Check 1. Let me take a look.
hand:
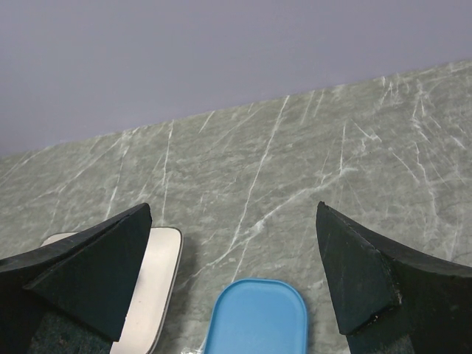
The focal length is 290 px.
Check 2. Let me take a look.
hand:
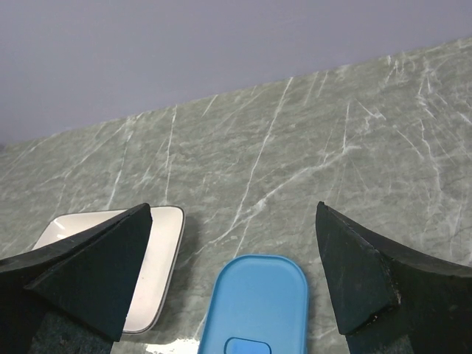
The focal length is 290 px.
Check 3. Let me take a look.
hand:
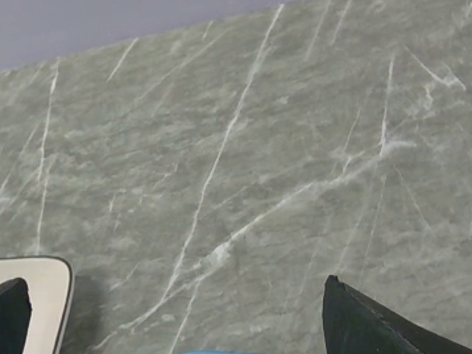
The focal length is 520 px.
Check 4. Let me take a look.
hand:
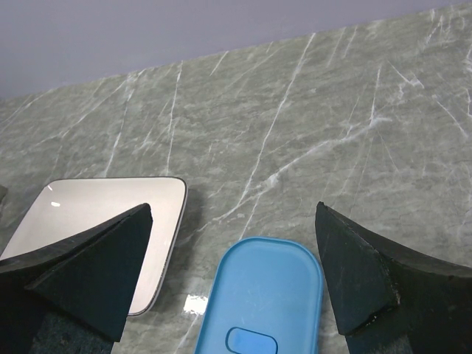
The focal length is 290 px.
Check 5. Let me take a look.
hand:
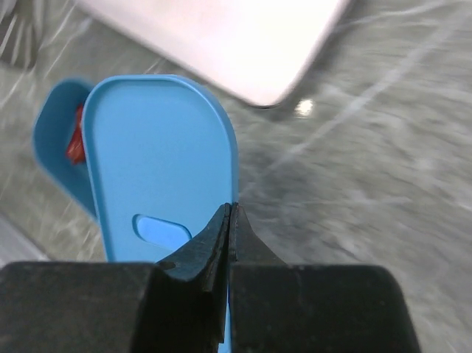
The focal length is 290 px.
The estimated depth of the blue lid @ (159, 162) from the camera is 6.5 inches.
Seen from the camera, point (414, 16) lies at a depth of 8.6 inches.
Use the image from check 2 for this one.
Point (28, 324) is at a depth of 2.6 inches.
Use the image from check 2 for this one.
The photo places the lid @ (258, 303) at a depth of 11.5 inches.
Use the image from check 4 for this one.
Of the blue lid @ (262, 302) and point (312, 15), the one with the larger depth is point (312, 15).
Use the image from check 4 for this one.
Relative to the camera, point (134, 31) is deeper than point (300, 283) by 10.3 inches.
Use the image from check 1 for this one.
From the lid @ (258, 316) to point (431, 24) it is 18.5 inches.
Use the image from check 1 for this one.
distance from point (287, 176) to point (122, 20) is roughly 14.5 inches
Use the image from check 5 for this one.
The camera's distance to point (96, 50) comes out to 12.4 inches.
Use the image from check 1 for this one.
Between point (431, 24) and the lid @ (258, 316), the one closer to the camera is the lid @ (258, 316).
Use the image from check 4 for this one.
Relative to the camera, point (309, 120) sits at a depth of 14.4 inches.
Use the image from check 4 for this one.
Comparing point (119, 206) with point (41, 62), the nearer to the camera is point (119, 206).
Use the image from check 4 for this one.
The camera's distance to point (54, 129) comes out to 22.1 inches.
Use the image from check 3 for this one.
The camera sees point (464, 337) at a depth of 10.8 inches.
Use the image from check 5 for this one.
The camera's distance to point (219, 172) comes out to 6.0 inches.
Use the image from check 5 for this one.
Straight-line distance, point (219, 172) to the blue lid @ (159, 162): 1.5 inches.
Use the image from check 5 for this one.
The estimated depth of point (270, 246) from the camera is 10.3 inches.
